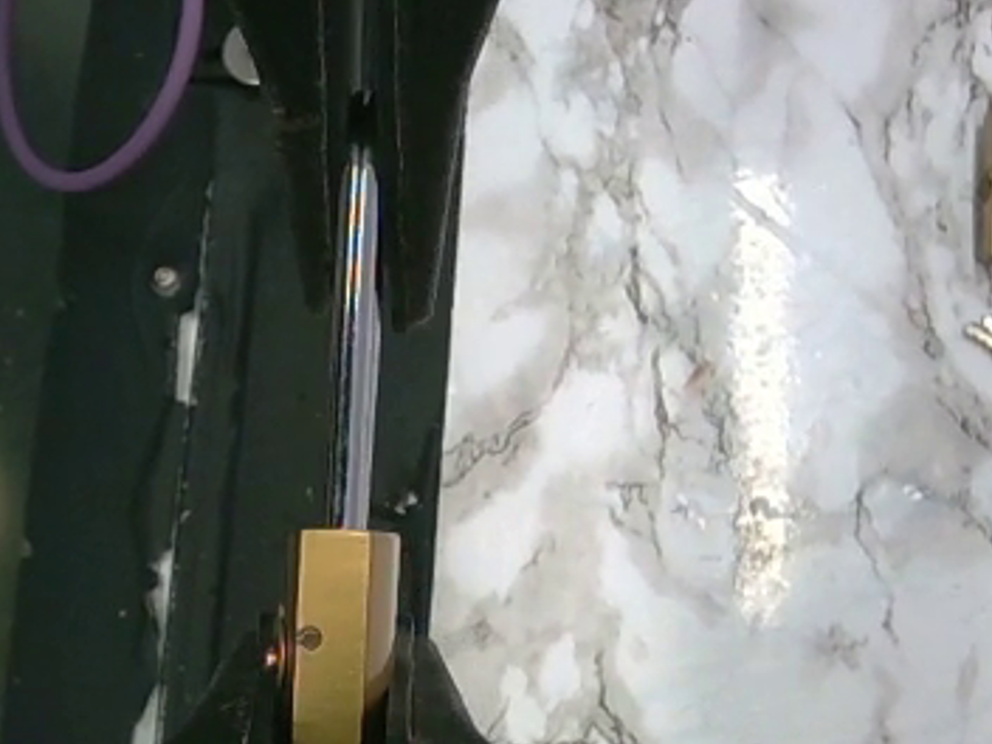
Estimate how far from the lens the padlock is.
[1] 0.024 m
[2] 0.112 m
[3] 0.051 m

2

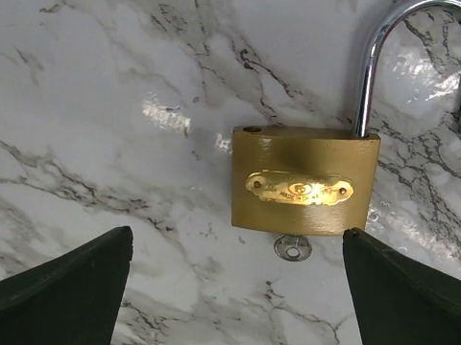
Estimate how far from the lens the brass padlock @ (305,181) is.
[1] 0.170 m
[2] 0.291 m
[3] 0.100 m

1

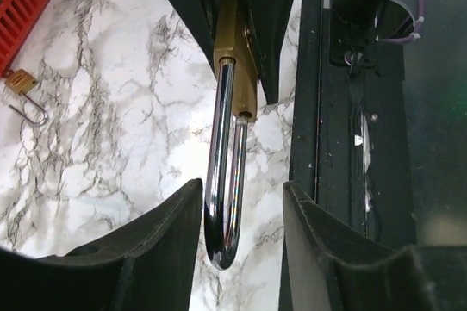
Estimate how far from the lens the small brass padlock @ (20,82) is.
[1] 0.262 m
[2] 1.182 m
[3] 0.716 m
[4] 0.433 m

4

